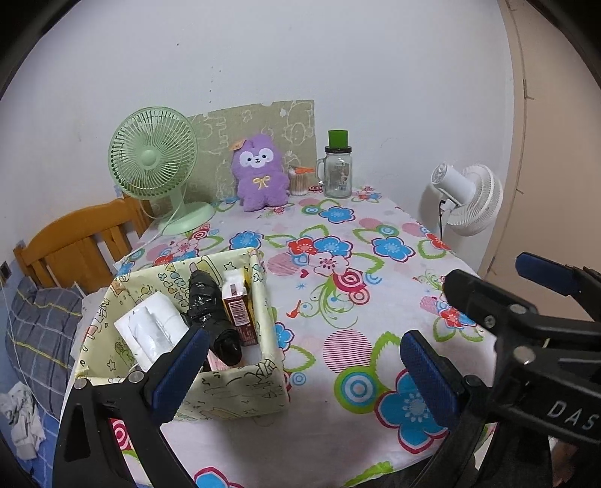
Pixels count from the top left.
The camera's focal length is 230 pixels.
[request] quick check: the orange lid at pixel (304, 170) or the green desk fan at pixel (154, 165) closer to cam?
[reply] The green desk fan
[request] What is the depth value of the fabric box at pixel (232, 390)? Round it.
[reply] Around 14 cm
[request] Could you figure out which of the red carton at pixel (238, 311) and the patterned board at pixel (263, 124) is farther away?
[reply] The patterned board
[request] Please tell me the depth of the green cap at pixel (338, 139) as seen from the camera. Round it.
[reply] Around 53 cm
[request] When you look at this picture and think about how far things are from the camera, which would you say is nearer, pixel (233, 282) or the purple plush toy at pixel (258, 174)?
[reply] Pixel (233, 282)
[request] Distance from the fabric box at pixel (232, 390) to the green desk fan at pixel (154, 165)? Round it.
[reply] Around 46 cm
[request] Which one is closer to the lens, pixel (373, 439) or pixel (189, 139), in this image?
[reply] Pixel (373, 439)
